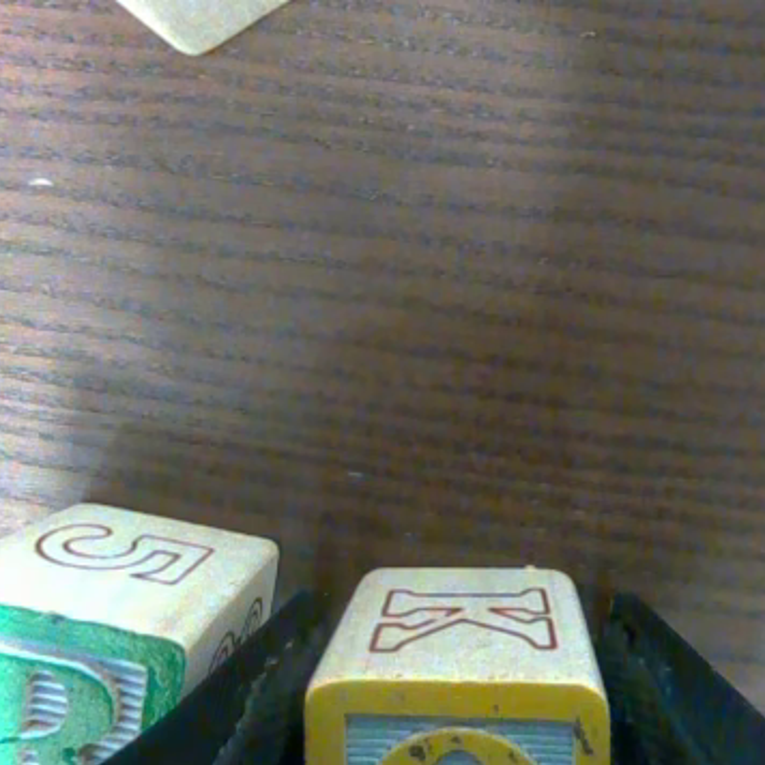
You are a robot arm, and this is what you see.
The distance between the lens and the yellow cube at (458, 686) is 6.7 cm.
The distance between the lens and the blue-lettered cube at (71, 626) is 6.8 cm.
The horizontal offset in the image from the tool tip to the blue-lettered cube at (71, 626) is 3.7 cm left.
